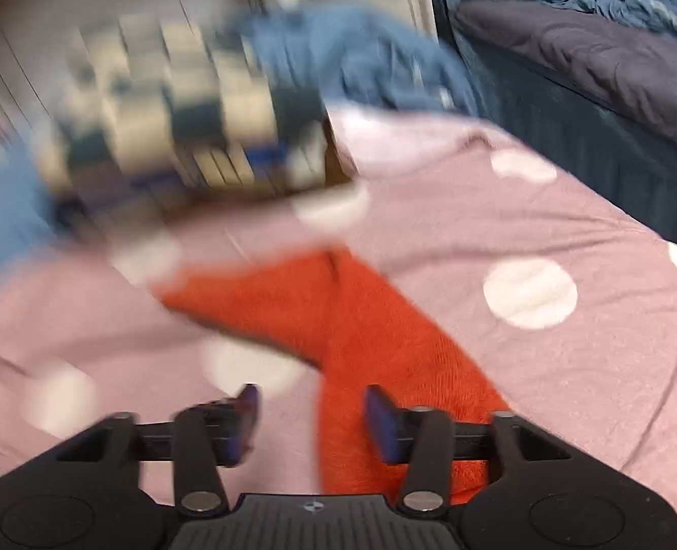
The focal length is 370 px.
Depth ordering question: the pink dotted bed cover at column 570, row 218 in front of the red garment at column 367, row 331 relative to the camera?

no

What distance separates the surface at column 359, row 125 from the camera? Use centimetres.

around 42.8 centimetres

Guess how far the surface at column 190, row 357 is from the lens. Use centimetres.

around 28.1 centimetres

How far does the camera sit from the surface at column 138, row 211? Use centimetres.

around 32.6 centimetres

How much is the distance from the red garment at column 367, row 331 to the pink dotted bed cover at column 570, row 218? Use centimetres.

around 21.3 centimetres

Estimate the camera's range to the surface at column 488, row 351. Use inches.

around 9.1 inches

